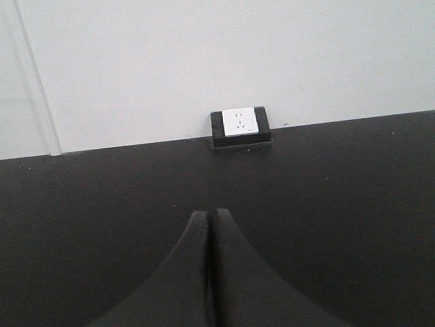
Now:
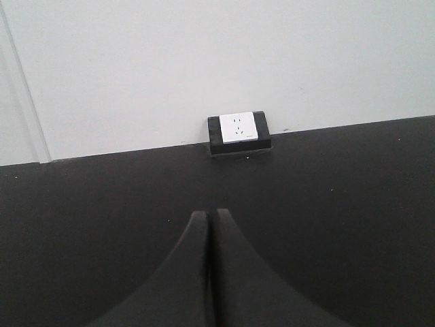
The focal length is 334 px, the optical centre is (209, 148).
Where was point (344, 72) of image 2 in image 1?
[342, 69]
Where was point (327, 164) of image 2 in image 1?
[324, 156]
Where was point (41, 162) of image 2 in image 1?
[52, 154]
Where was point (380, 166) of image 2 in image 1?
[374, 158]
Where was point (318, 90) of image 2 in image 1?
[317, 86]
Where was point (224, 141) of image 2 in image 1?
[226, 134]
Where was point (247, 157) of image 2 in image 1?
[248, 150]
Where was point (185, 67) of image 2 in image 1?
[189, 64]
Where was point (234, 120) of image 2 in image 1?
[236, 115]
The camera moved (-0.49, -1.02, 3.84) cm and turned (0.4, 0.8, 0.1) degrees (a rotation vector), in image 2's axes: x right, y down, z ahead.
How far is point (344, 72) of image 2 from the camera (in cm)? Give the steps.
Same point in image 1: (342, 69)
Lens distortion: small
With the camera's turn undone = (342, 69) rotated by (-0.4, -0.8, -0.1) degrees = (336, 72)
Parallax in x = 336 - 344 = -8 px, too small to triangulate
Depth by eye ≈ 82.0 cm
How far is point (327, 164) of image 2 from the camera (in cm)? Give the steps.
Same point in image 1: (324, 156)
Lens distortion: small
With the camera's turn undone = (324, 156) rotated by (-0.4, -0.8, -0.1) degrees = (319, 158)
Parallax in x = 319 - 327 = -8 px, too small to triangulate
Depth by eye ≈ 68.2 cm
